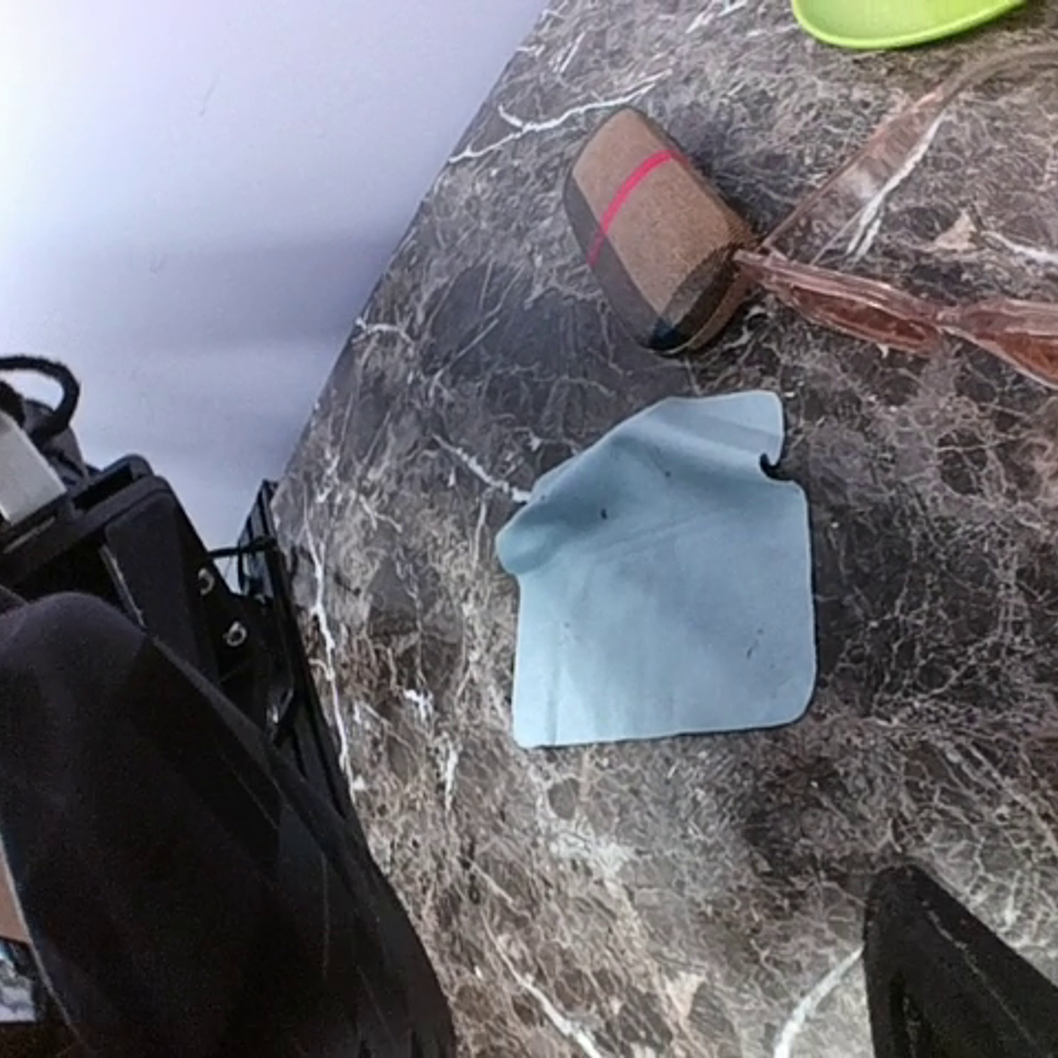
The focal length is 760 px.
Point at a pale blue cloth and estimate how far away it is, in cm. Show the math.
Location: (657, 556)
Opposite edges: (641, 413), (671, 736)
Size in the image = √((671 − 641)² + (736 − 413)²) = 324 px
Actual size ≈ 11.0 cm
Depth = focal length × actual size / size in the image = 760 × 11.0 / 324 = 25.8 cm
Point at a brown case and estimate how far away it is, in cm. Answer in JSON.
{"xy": [657, 232], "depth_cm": 25.6}
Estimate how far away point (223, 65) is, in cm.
50.5
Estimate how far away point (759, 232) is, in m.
0.272
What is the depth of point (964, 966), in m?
0.066
